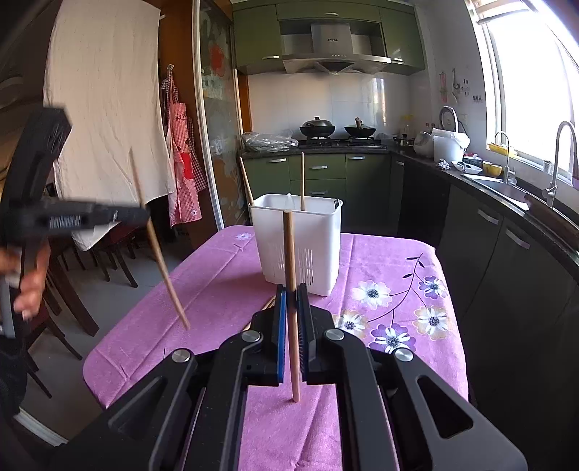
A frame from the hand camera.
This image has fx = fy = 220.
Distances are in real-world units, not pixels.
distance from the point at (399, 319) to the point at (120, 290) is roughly 2.06 metres
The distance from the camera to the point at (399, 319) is 0.31 metres.
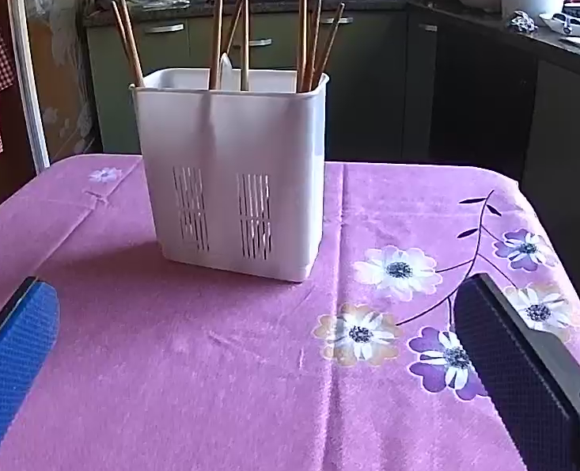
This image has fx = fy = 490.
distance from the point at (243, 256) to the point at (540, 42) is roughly 0.96 metres
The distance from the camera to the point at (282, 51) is 1.78 metres.
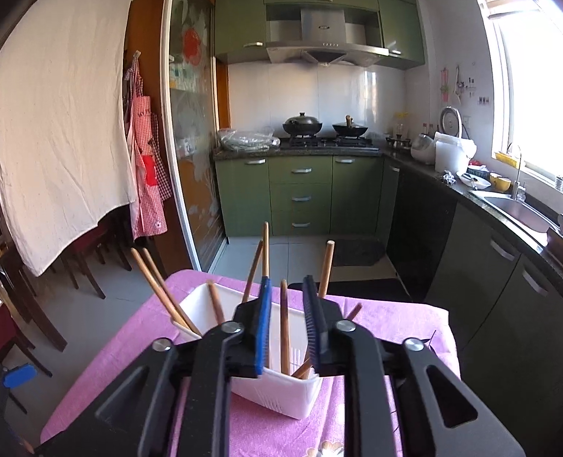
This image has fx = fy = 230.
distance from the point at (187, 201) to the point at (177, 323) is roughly 1.19 metres
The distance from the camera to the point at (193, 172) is 1.32 metres.
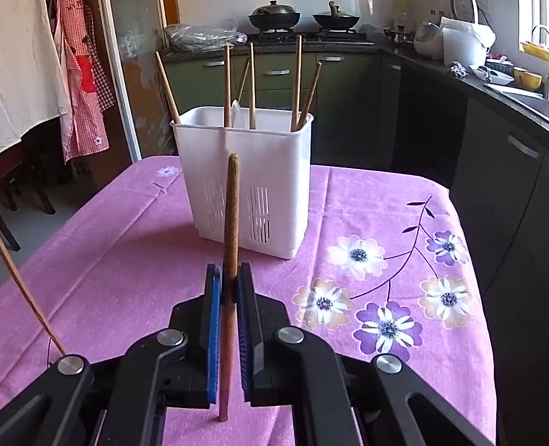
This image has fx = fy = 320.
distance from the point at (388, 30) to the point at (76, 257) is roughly 2.25 metres
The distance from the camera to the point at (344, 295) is 0.33 metres.
